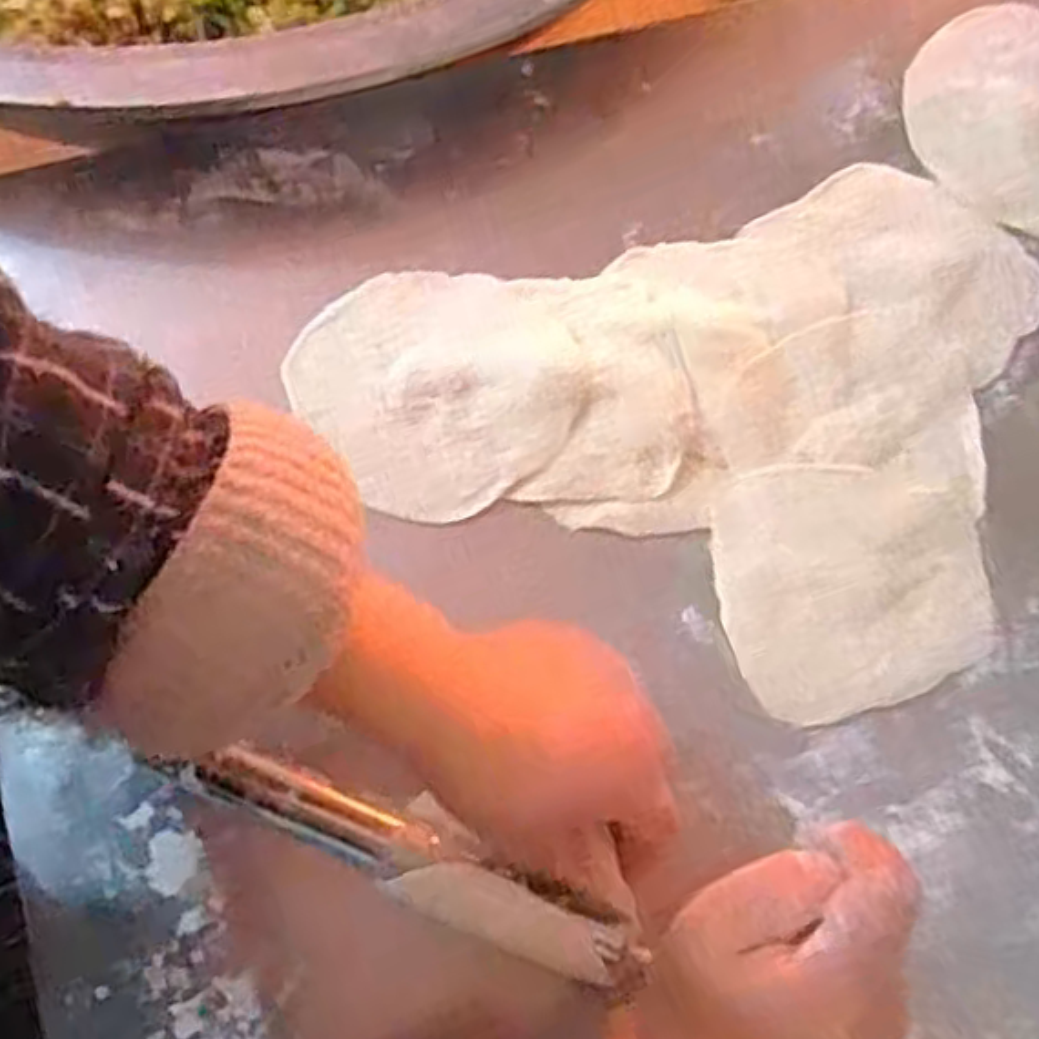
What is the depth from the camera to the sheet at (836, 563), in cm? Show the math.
Edges: (716, 597), (984, 505)
Physical size across the line of sight ≈ 11.8 cm
Size in the image = √((984 - 716)² + (597 - 505)²) = 283 px
Focal length ≈ 1110 px
Distance = focal length · physical size / size in the image = 1110 · 11.8 / 283 = 46.3 cm
